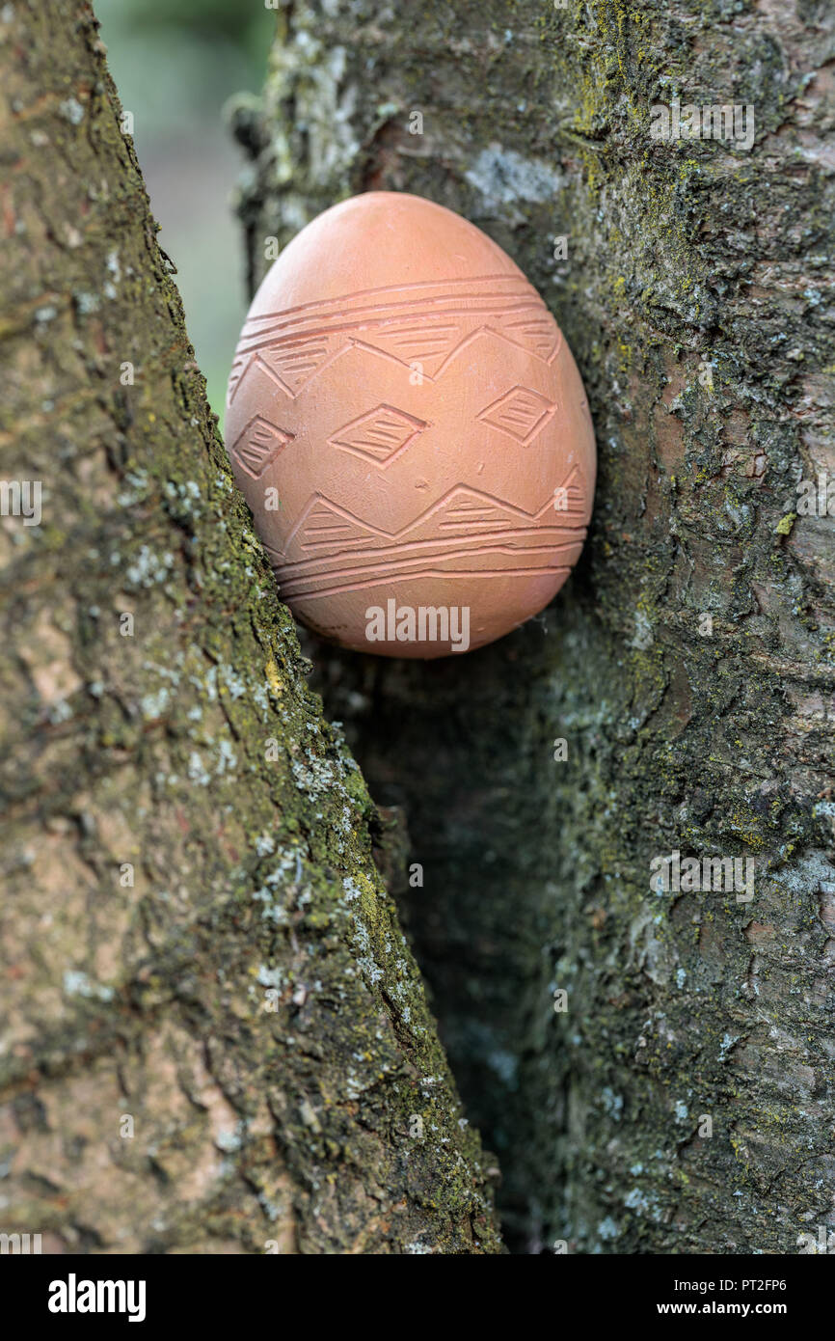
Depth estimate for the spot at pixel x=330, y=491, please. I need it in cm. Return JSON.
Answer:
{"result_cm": 21.5}
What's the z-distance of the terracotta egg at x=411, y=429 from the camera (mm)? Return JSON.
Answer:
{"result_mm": 213}
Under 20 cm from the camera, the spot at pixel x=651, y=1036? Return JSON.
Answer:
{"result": false}
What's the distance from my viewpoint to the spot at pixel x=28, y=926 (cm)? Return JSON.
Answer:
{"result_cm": 17.5}
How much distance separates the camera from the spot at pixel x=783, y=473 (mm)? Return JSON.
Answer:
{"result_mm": 215}
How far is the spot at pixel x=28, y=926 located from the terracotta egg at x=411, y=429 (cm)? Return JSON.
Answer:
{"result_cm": 8.3}
